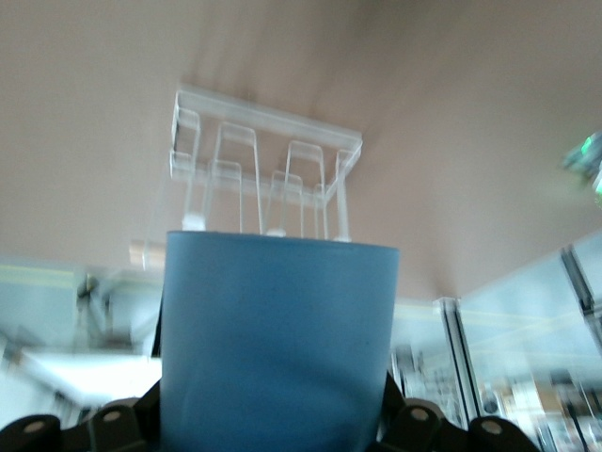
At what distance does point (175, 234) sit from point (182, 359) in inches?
1.32

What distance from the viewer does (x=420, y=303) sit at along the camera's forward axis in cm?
103.4

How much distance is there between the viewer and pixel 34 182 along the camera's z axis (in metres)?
0.518

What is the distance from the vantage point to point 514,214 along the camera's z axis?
2.081 ft

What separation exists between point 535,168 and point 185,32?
19.46 inches

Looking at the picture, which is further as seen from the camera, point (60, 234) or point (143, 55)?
point (60, 234)

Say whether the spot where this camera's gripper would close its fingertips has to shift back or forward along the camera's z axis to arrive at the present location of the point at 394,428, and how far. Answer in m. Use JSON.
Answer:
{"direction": "back", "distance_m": 0.064}

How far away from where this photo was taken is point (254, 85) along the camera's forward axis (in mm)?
392

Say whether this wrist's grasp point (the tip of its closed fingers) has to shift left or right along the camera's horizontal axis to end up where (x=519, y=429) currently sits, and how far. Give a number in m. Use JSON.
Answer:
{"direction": "right", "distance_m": 0.069}

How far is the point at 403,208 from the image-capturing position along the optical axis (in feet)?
1.998

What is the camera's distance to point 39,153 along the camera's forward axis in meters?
0.470

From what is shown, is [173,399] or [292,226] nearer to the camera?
[173,399]

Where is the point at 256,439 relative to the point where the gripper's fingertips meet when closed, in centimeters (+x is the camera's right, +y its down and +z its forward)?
(-0.2, -1.0, -7.4)

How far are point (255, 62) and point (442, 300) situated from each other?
2.787 feet

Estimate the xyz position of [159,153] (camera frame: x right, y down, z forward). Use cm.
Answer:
(-19.0, -10.1, 47.7)

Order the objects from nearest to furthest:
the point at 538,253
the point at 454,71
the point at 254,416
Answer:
the point at 254,416
the point at 454,71
the point at 538,253

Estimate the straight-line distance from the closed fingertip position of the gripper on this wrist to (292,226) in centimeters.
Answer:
48.3

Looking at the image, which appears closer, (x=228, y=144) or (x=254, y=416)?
(x=254, y=416)

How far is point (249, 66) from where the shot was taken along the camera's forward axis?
1.220 ft

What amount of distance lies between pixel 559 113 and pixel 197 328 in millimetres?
511

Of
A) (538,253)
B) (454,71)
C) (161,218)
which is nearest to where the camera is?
(454,71)

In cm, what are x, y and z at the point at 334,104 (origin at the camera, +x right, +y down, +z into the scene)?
(3.5, -14.4, 41.8)

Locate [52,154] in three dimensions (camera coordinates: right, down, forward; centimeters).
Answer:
(-32.9, -9.8, 47.3)

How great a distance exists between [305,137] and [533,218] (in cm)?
46.4

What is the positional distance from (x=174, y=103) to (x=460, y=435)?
0.412 meters

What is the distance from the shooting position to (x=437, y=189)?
567 mm

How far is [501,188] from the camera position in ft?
1.868
